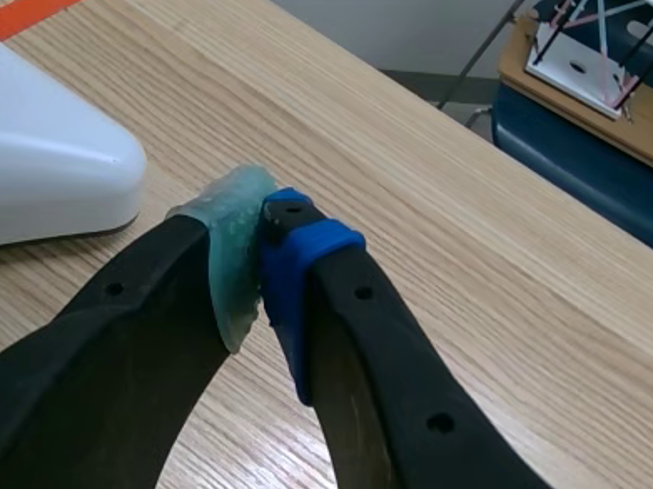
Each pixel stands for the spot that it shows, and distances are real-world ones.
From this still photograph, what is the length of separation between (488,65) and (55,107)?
128.9 centimetres

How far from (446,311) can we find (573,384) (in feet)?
0.229

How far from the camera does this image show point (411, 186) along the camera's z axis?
0.359 metres

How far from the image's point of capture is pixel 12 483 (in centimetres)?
6.3

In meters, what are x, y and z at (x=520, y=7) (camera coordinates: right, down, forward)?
(0.379, -0.465, 1.253)

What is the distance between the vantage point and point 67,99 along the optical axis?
0.255m

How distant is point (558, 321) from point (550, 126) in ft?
2.329

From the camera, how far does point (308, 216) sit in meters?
0.113

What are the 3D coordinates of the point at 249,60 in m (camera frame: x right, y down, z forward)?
(-0.045, -0.108, 0.377)

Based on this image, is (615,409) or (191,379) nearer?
(191,379)

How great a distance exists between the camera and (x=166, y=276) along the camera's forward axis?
0.096m

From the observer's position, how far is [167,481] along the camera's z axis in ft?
0.782

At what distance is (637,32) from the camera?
1109 millimetres

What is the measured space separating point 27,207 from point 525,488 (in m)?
0.228

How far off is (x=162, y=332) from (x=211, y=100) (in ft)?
0.895

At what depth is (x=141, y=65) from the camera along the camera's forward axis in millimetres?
348

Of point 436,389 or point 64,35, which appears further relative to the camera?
point 64,35

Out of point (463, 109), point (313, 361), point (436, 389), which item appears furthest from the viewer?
point (463, 109)

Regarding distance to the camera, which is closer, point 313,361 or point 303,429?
point 313,361

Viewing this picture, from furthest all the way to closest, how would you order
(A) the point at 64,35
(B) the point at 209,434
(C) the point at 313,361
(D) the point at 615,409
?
(A) the point at 64,35 → (D) the point at 615,409 → (B) the point at 209,434 → (C) the point at 313,361

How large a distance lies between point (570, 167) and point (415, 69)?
58.0cm

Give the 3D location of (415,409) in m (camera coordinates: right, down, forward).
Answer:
(0.009, 0.018, 0.071)

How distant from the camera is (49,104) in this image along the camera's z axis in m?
0.249
